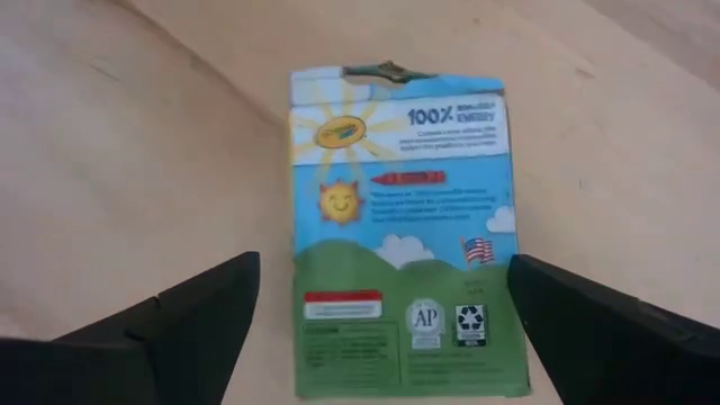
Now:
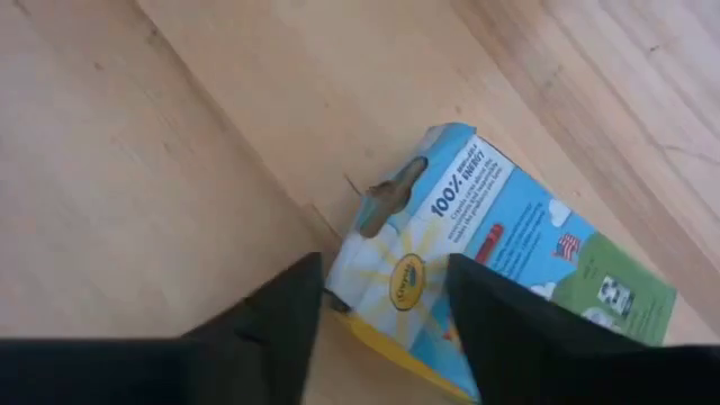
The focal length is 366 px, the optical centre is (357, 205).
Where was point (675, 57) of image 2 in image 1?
out of view
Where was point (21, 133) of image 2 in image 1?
[150, 168]
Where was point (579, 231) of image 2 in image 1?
moved
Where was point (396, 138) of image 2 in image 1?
hidden
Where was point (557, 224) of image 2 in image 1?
moved
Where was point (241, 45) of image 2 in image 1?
[273, 43]
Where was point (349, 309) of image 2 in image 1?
moved
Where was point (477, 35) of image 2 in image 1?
out of view
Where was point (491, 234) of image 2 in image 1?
moved
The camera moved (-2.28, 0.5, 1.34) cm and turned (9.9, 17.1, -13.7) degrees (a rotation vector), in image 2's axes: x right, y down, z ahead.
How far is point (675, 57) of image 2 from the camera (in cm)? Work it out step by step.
Match in image 1: out of view, so can't triangulate
Depth by eye ≈ 19.5 cm
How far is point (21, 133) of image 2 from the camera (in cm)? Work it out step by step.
Match in image 1: (150, 168)
Lens distortion: small
Without the rotation = (150, 168) rotated by (-9.9, -17.1, 13.7) degrees = (-11, 155)
Parallax in x = -11 - 21 = -32 px
Pixels from centre = -11 - 357 = -368 px
Depth = (focal length × move right - pixels from centre × move ahead) / parallax = (366 × (-2.28) - (-368) × 1.34) / (-32) = (-834.48 - (-493.12)) / (-32) = -341.36 / (-32) = 10.7 cm
